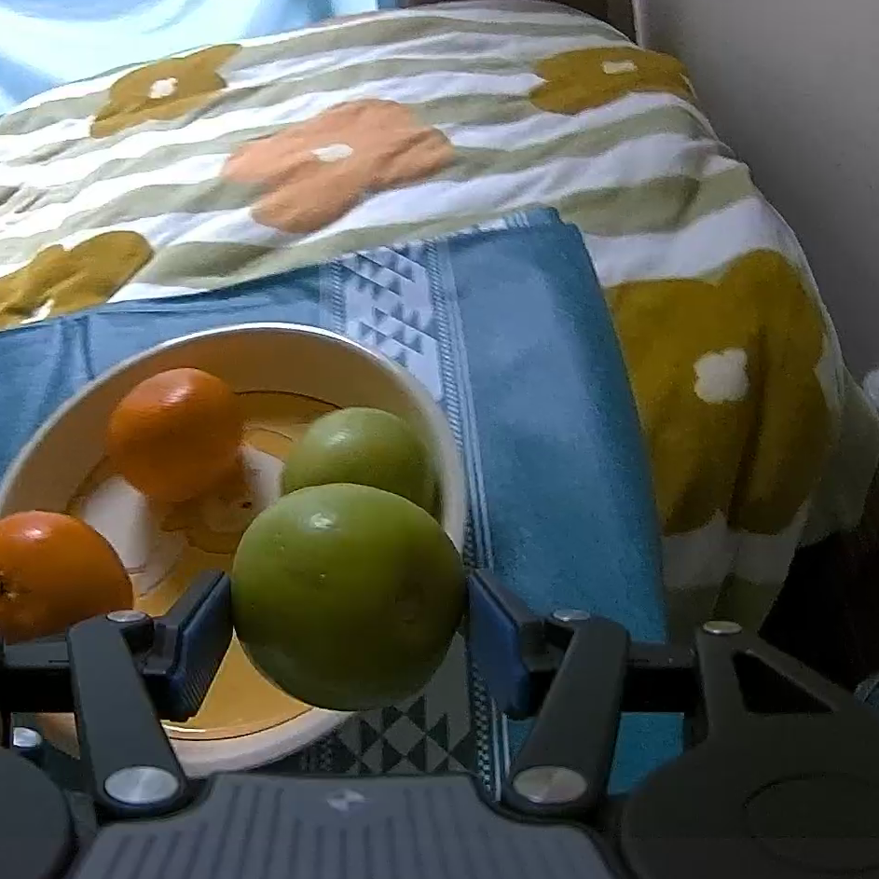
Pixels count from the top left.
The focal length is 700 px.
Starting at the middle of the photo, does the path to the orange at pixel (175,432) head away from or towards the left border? Towards
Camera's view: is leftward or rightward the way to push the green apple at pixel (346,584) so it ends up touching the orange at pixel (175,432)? Leftward
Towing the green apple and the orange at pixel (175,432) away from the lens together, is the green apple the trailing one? Yes
